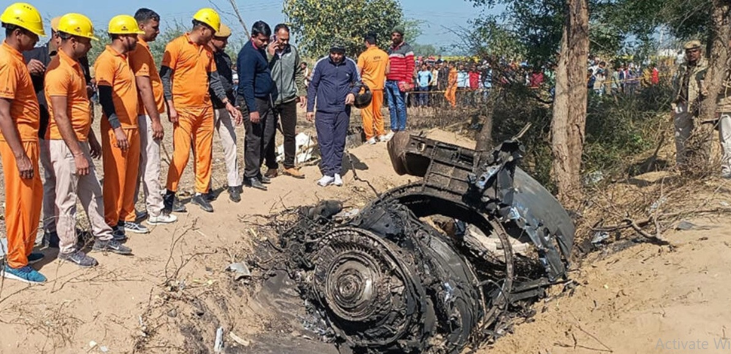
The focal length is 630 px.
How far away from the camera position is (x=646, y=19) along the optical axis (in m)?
11.5

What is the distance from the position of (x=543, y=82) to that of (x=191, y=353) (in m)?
8.99

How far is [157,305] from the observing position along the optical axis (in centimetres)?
498

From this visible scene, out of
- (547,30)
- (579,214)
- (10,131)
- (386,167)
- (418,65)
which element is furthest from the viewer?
(418,65)

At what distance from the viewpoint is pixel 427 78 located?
19.7m

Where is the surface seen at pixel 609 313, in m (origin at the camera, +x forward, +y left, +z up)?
(4.77, -1.85, -1.04)

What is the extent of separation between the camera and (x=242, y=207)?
729 cm

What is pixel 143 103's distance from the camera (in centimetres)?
587

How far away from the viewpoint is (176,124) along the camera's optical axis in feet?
21.4

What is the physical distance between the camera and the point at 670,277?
5016 mm

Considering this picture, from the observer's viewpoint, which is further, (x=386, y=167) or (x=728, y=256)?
(x=386, y=167)

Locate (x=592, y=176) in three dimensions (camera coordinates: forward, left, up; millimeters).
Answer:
(8953, -3214, 13)

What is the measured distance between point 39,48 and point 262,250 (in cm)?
286

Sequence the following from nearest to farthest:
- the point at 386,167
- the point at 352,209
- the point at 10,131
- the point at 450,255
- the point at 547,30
the point at 10,131
the point at 450,255
the point at 352,209
the point at 386,167
the point at 547,30

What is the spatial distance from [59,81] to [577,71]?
5.35 meters

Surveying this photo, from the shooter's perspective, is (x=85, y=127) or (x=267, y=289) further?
(x=267, y=289)

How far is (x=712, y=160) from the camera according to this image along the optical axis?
7637mm

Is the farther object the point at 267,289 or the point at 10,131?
the point at 267,289

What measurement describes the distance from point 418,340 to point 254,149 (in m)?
3.83

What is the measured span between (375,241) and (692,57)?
562 centimetres

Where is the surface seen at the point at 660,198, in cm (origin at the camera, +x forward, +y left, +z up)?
(630, -295, -21)

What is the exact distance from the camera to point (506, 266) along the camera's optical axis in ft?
16.3

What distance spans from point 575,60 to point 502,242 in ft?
10.4
